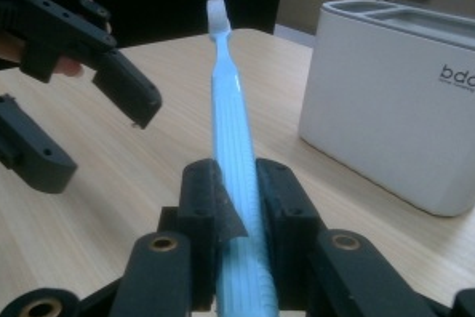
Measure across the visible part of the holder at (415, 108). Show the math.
Real size: about 13.9 cm
Edges: (403, 198), (440, 13)
Size in the image = sqrt((440 - 403)^2 + (198 - 13)^2) = 189 px
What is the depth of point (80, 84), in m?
0.39
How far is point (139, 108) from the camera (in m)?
0.19
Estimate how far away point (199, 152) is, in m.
0.29
